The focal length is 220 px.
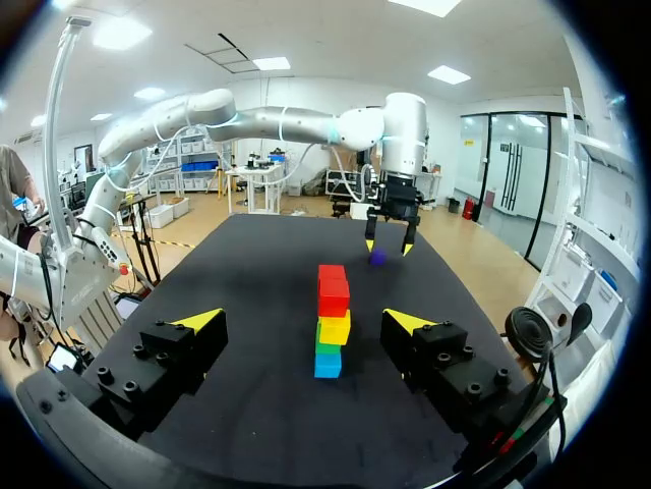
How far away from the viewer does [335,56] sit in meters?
2.615

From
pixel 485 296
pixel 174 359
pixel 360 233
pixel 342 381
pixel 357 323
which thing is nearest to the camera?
pixel 174 359

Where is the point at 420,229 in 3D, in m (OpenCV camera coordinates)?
(1.608, -0.113, 2.888)

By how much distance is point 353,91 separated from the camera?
368.7cm

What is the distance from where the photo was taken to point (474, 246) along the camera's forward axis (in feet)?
8.006

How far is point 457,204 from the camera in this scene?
12.594 ft

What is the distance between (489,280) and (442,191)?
10.925 ft

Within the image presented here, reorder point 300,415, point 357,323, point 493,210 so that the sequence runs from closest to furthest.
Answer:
point 300,415 → point 357,323 → point 493,210

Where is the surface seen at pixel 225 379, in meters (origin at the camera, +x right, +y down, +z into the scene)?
(-0.108, 0.177, 0.210)

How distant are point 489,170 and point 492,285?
2875mm

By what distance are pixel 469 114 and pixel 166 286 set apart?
18.380 ft

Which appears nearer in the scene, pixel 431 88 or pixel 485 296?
pixel 485 296

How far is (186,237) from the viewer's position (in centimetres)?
227.5

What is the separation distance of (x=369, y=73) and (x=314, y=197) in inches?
110.61

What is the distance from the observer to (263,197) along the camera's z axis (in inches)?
144.38

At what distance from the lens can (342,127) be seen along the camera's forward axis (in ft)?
1.375

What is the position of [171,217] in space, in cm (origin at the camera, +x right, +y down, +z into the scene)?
(-208.6, -29.6, 271.1)

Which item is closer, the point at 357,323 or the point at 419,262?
the point at 357,323

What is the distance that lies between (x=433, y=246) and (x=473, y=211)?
232.9 centimetres

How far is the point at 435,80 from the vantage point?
273.7cm

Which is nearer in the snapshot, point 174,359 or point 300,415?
point 174,359

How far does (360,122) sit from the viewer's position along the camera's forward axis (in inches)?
16.11

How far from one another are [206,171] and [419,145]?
462.2 cm
